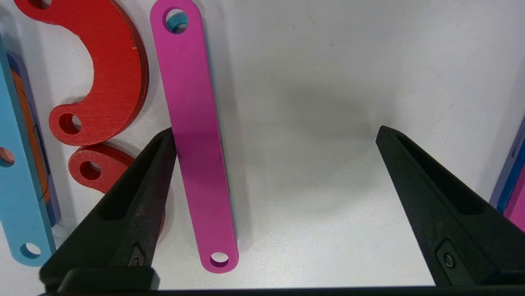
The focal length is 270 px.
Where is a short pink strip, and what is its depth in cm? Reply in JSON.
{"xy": [197, 140], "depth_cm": 11.7}
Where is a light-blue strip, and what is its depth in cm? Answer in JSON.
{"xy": [18, 176], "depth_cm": 12.0}
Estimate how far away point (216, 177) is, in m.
0.125
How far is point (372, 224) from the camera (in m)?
0.143
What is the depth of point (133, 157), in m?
0.130
